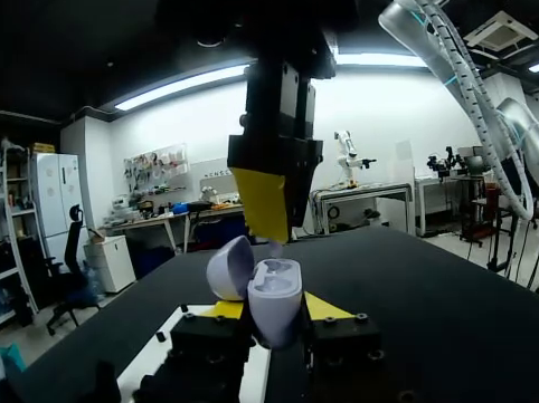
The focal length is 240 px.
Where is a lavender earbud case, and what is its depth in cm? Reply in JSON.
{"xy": [274, 299], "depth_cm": 9.4}
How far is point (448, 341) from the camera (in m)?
0.168
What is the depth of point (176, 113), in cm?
312.8
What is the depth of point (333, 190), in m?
2.473
